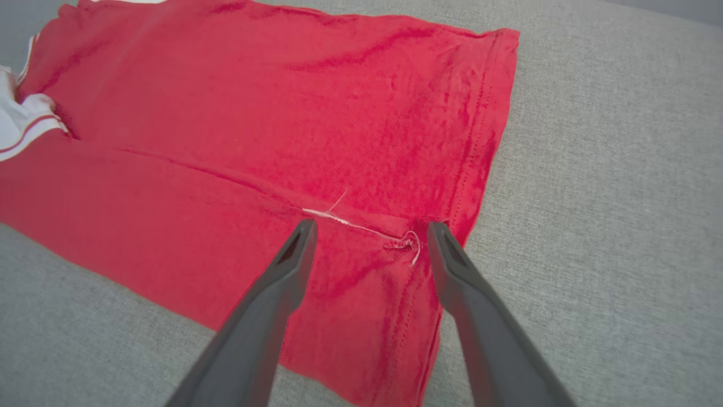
### distance from camera to the point at (474,204)?
146 mm.

### Let me know whether the point at (127,330) is farther from the camera than 320 mm.
No.

### What is the distance between the point at (123,329) and the point at (474,204), measured point to point?
205 mm.

### Which sits further from the lens, the point at (123,329) or the point at (154,194)?
The point at (154,194).

### What's the depth of the point at (548,63) in this frame?
185 mm.

### nearer the camera? the point at (120,356) or the point at (538,102)
The point at (120,356).

